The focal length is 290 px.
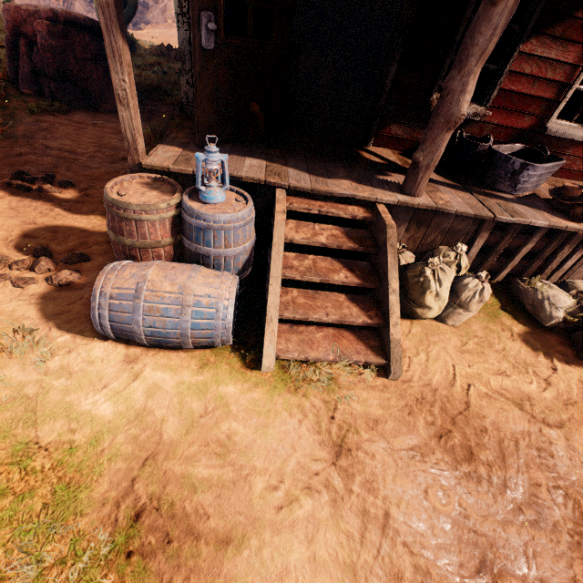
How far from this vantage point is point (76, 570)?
4.74 ft

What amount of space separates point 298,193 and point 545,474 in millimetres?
3530

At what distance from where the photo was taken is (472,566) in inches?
71.6

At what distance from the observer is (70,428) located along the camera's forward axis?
6.08ft

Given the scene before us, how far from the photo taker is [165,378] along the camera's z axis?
2252mm

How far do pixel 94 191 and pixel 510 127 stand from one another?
6.36m

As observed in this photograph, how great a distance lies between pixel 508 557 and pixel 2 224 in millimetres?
5388

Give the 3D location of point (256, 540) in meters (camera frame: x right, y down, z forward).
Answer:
(-0.20, 1.42, 1.67)

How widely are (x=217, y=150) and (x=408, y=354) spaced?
8.44 feet

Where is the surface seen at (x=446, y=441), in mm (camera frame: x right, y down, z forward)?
(1250, 1206, 2346)

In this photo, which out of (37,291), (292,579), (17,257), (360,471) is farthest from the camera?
(17,257)

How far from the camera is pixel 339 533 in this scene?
1.77m

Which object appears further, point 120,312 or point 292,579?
point 120,312

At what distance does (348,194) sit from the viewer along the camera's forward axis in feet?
10.6

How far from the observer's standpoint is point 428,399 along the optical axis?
261cm

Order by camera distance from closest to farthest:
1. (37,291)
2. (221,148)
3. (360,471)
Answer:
(360,471) → (37,291) → (221,148)

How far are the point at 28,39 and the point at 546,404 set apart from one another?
1008 centimetres

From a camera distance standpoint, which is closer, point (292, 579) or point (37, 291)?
point (292, 579)

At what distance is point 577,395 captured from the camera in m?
3.00

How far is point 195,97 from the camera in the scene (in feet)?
10.3

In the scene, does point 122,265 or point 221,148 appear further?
point 221,148

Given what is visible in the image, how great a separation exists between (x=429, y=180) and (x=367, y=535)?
3989 mm

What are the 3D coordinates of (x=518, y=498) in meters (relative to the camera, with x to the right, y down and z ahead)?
(1.69, 1.54, 2.16)
